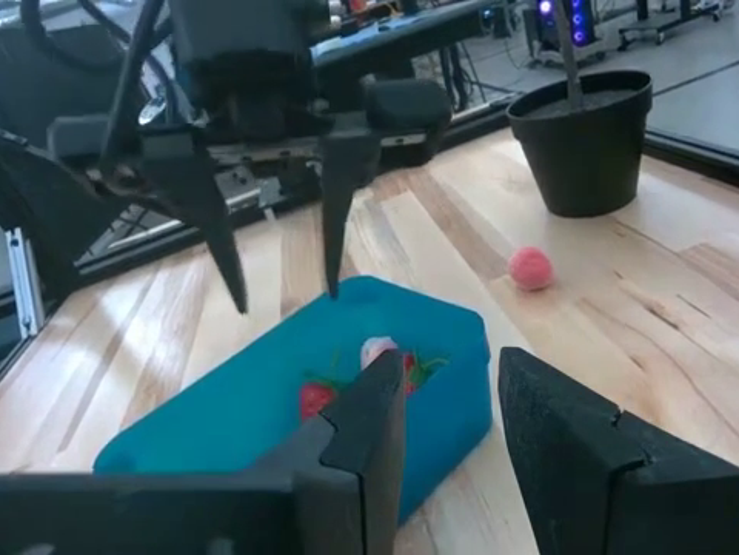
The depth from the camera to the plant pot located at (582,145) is 0.402 metres.
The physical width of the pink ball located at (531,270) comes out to 0.031 metres.
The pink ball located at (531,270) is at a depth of 0.374 metres.
